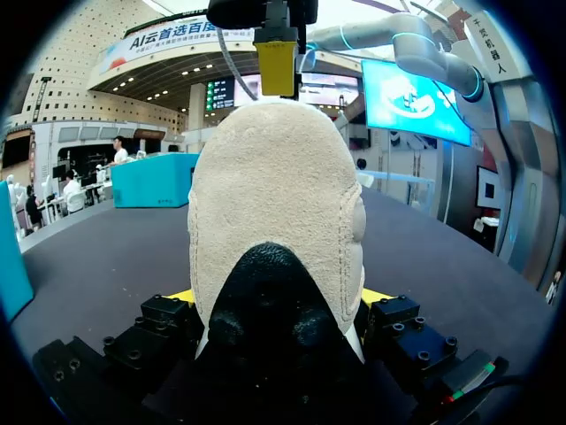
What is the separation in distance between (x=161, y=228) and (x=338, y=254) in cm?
32.4

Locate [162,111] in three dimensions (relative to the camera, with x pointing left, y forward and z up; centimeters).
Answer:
(498.6, 576.1, 444.0)

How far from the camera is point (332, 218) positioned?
0.199ft

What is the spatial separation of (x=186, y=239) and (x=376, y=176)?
7.294 feet

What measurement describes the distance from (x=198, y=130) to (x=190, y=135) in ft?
1.32

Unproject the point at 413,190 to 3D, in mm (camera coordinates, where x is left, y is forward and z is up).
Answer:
(-2173, 2498, 429)

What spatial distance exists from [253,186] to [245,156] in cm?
1.1

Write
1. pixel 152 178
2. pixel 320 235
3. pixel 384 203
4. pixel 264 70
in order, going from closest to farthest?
pixel 320 235
pixel 264 70
pixel 152 178
pixel 384 203

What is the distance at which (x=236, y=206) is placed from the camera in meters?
0.06

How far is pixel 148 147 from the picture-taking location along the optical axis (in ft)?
17.01

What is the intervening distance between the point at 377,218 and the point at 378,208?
0.291 ft

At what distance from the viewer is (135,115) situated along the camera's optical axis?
15.434 feet

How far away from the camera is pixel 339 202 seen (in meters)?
0.06

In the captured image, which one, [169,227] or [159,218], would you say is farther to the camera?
[159,218]

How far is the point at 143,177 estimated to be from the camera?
409 mm

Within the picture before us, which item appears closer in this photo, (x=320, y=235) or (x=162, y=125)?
(x=320, y=235)

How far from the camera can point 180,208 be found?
42.3 cm

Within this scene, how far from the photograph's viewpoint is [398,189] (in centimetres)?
315.8

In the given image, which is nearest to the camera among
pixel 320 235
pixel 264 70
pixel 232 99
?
pixel 320 235

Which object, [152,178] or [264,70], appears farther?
[152,178]

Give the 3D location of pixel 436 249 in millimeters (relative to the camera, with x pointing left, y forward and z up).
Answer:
(-226, 200, -47)

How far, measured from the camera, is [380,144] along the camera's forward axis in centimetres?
430.0

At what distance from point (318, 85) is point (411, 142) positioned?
3.86 metres
